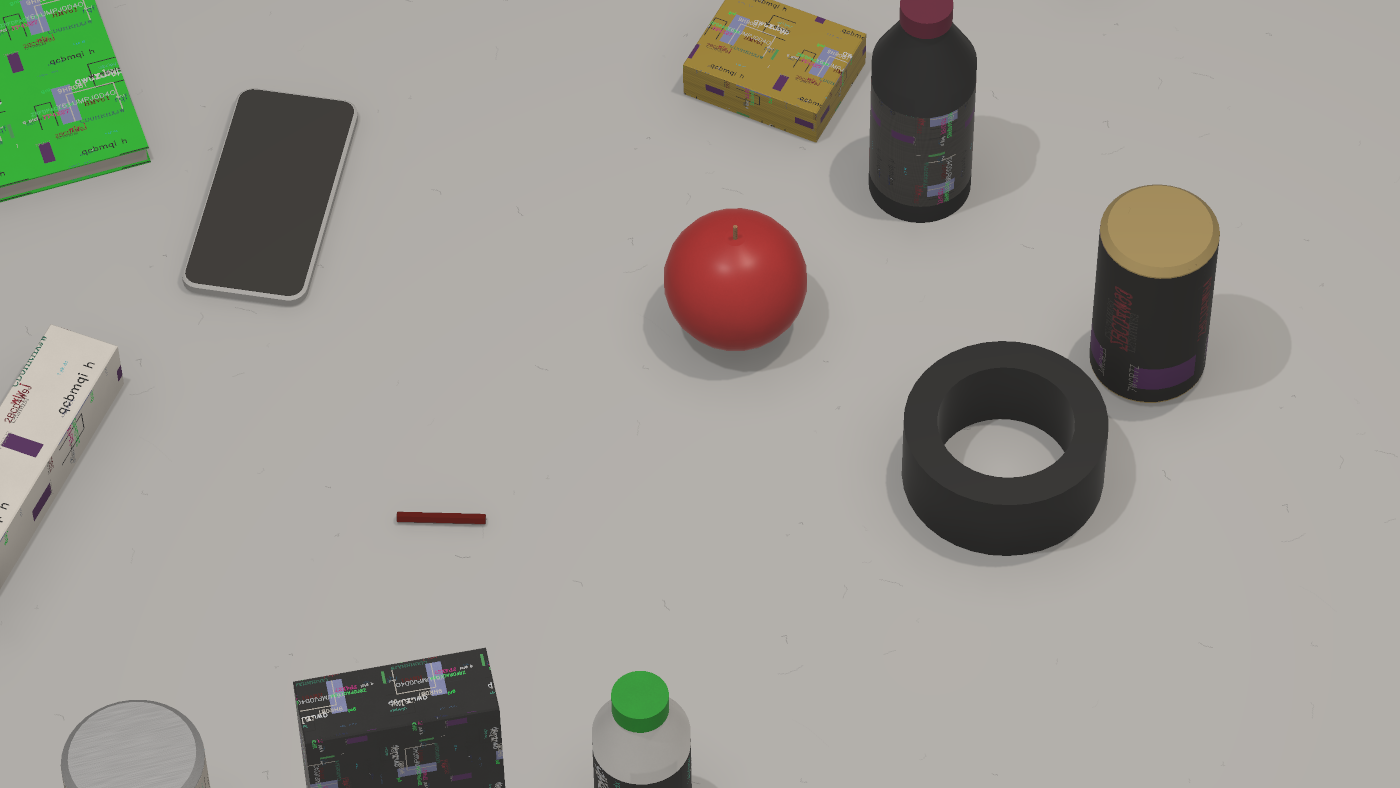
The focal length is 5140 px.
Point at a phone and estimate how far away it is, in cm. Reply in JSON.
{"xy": [270, 197], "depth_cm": 299.5}
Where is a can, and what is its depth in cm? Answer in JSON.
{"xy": [1153, 293], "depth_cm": 282.5}
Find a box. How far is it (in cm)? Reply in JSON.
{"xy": [775, 65], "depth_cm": 302.6}
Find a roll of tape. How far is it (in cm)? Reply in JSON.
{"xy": [1007, 395], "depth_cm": 288.5}
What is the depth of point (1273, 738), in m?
2.772
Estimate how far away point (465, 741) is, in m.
2.598
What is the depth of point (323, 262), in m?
2.976
